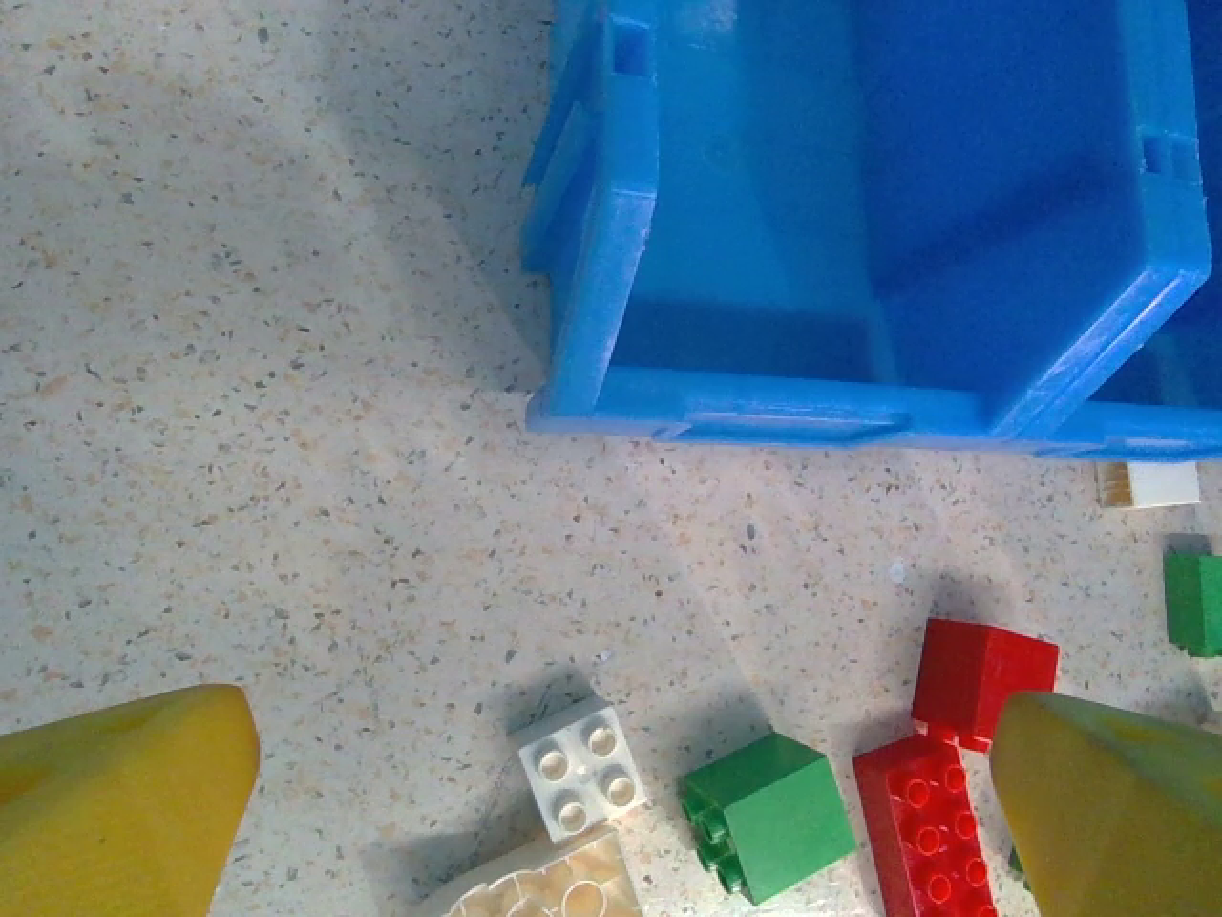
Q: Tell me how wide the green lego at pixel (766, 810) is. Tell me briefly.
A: About 5.0 centimeters, judging by the image.
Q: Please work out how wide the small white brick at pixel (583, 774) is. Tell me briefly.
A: It measures about 3.1 centimeters.
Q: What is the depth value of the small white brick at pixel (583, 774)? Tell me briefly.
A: Its depth is about 22.2 centimeters.
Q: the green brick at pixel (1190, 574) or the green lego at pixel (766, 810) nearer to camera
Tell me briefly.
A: The closer one is the green lego.
